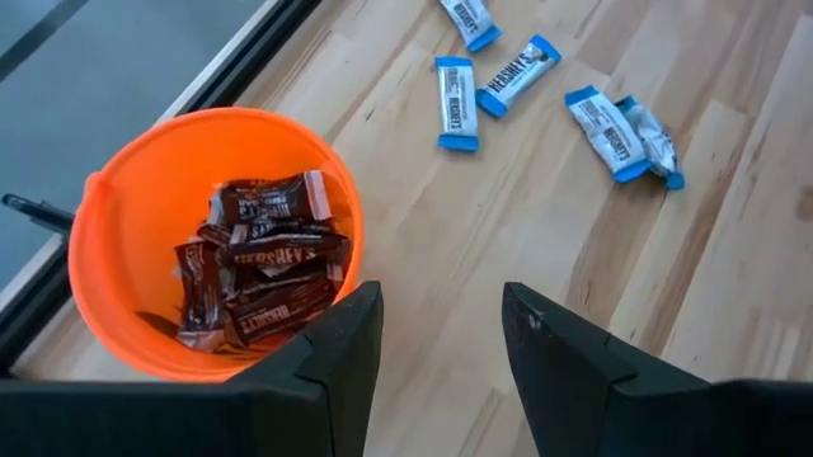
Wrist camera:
the orange cup at pixel (212, 146) lateral side	left
lateral correction for the dark brown candy bar at pixel (292, 197)	left
end effector to the orange cup at pixel (212, 146) axial	15.3 centimetres
